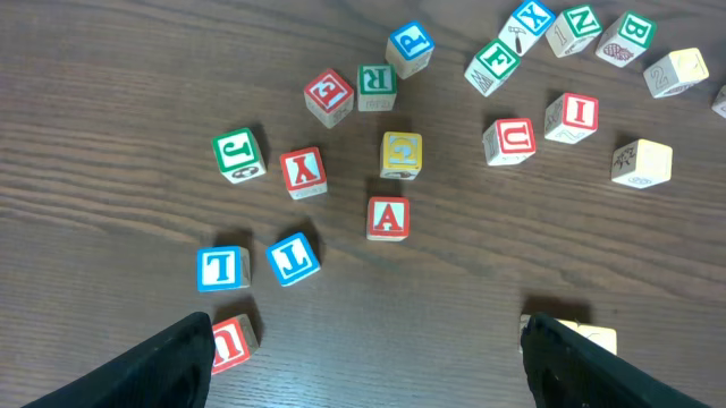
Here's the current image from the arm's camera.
<question>Side offset from my fingertips to the block at (643, 158)?
A. right 22.9 cm
B. left 22.9 cm</question>
<answer>A.</answer>
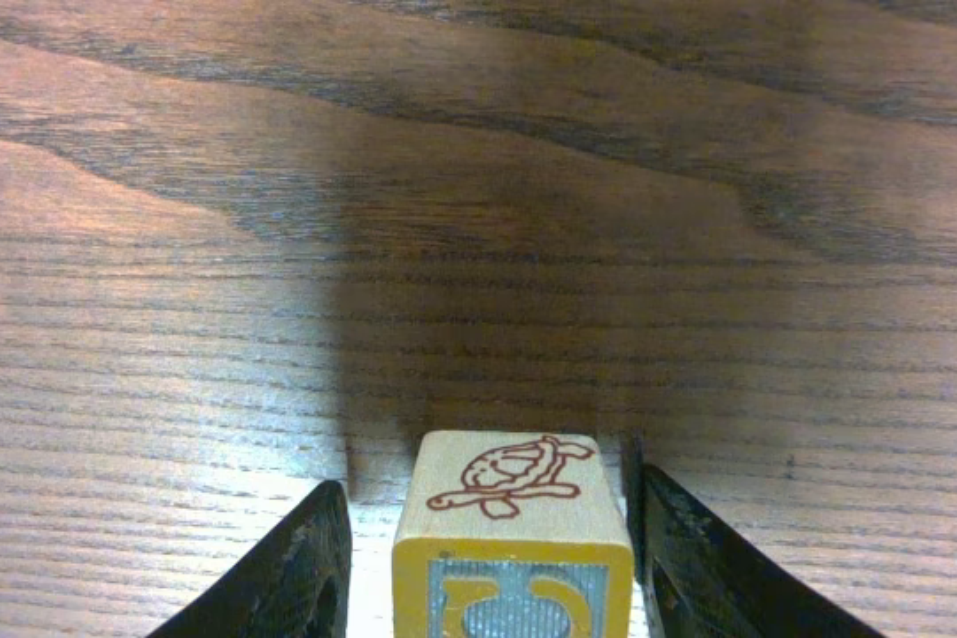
<question>Side offset from my fingertips to the turtle drawing?</question>
<answer>Right 0.5 cm.</answer>
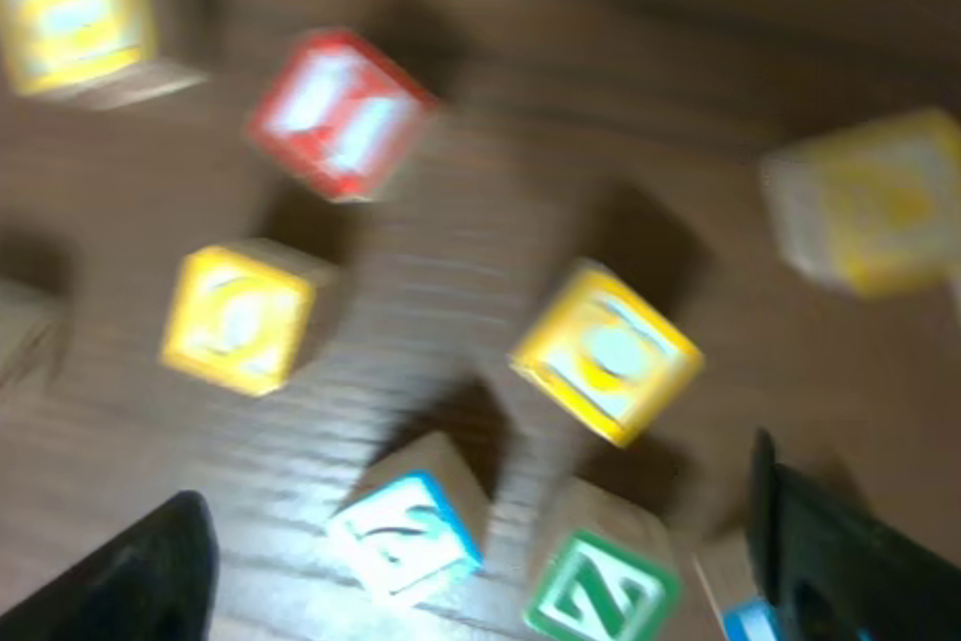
<question>Side offset from my fingertips to the yellow block at (244, 298)?
A. right 5.4 cm
B. left 5.4 cm</question>
<answer>B.</answer>
